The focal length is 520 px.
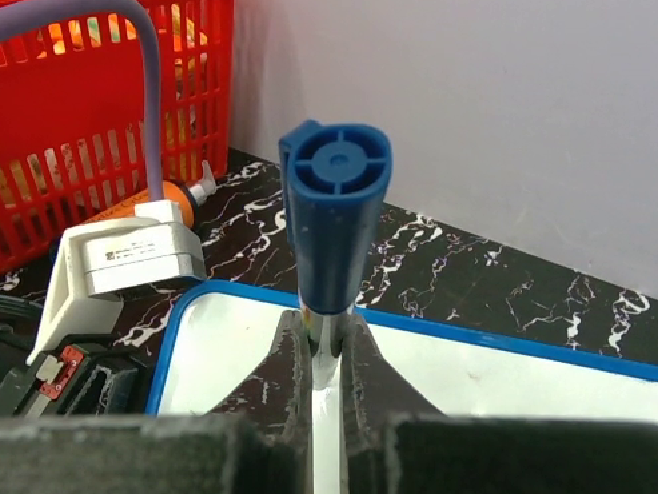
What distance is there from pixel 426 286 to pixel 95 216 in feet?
1.018

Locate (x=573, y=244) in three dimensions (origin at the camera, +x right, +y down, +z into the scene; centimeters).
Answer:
(23.6, -0.2, 50.1)

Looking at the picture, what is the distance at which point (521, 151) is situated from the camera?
48.7cm

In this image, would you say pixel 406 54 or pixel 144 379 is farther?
pixel 406 54

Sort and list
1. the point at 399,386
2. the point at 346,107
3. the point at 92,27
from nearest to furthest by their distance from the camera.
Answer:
the point at 399,386 → the point at 92,27 → the point at 346,107

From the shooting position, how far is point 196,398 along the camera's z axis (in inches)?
8.57

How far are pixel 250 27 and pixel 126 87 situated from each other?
0.185 meters

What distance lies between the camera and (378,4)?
499 millimetres

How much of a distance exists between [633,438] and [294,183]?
1.65 inches

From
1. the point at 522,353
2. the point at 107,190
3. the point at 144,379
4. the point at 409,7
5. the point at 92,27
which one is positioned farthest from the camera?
the point at 107,190

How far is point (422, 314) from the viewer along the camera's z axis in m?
0.457

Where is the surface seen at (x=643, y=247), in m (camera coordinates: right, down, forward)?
(0.283, 0.001, 0.463)

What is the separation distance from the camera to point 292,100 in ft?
2.028

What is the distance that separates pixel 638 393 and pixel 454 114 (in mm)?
369

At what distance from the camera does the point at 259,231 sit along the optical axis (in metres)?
0.558

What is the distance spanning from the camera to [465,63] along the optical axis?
0.478 metres

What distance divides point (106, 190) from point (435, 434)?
542 millimetres

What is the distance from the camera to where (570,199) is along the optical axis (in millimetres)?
481

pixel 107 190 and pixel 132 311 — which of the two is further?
pixel 107 190

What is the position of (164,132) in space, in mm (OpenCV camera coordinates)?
(-168, -117, 541)

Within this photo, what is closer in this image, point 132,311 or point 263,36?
point 132,311

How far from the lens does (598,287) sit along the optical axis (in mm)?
490

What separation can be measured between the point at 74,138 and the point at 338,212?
1.559 ft
